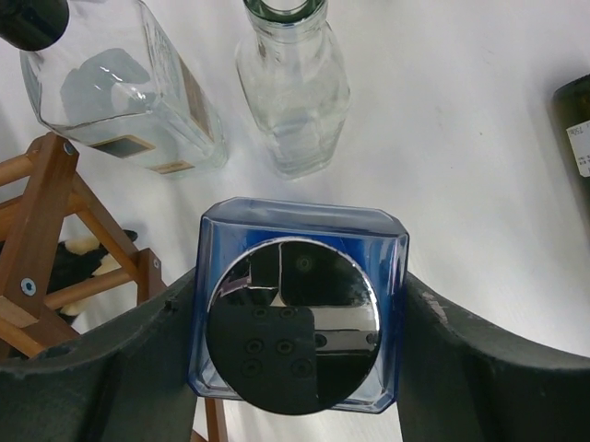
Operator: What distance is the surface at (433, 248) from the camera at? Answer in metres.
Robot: Depth: 0.380 metres.
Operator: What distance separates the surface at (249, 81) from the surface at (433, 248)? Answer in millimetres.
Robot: That's roughly 257 millimetres.
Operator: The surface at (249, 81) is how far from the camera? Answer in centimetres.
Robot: Looks like 19.9 centimetres.
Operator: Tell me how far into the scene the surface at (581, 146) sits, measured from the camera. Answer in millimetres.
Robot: The surface at (581, 146) sits about 334 millimetres away.
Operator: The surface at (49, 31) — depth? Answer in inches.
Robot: It's about 6.2 inches away.
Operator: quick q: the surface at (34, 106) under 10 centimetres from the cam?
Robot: No
